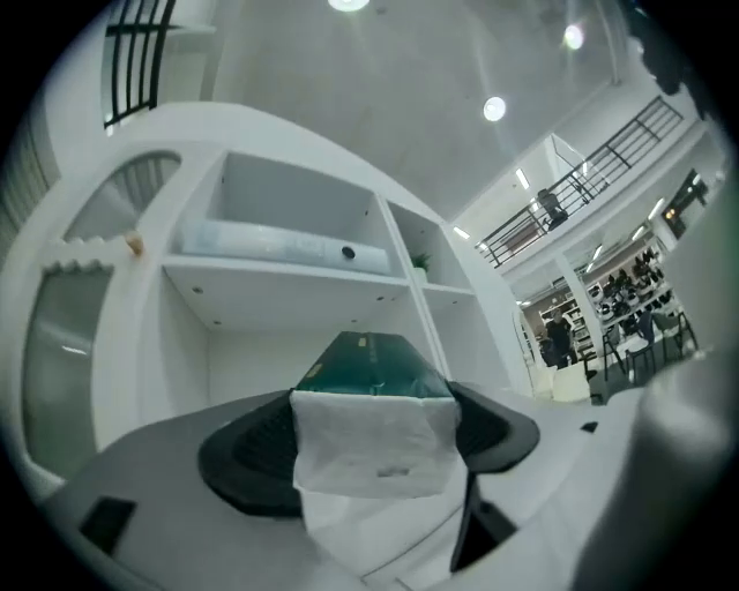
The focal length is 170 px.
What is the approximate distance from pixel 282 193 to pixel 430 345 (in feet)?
1.59

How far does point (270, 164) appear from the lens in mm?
307

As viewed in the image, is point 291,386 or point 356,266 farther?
point 291,386

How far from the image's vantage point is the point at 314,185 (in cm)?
38.6

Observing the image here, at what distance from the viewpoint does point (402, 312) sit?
33.7 cm

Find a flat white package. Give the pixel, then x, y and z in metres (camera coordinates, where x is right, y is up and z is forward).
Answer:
(277, 242), at (-0.129, 0.075, 0.217)

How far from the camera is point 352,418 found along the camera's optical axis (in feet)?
0.27

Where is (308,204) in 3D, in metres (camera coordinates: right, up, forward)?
(-0.170, 0.253, 0.426)

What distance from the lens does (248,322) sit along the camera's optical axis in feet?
1.00

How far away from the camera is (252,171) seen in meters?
0.30

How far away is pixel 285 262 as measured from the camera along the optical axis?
0.22m

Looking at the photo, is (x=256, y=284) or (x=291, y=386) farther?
(x=291, y=386)

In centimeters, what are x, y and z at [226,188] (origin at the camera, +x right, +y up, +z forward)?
(-34.7, 26.2, 30.5)

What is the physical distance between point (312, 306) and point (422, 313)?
0.660ft

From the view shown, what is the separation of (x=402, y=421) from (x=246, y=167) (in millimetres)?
515

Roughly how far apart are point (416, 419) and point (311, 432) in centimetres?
5.9

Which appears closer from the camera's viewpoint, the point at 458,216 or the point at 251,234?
the point at 251,234

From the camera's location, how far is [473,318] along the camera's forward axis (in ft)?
1.56
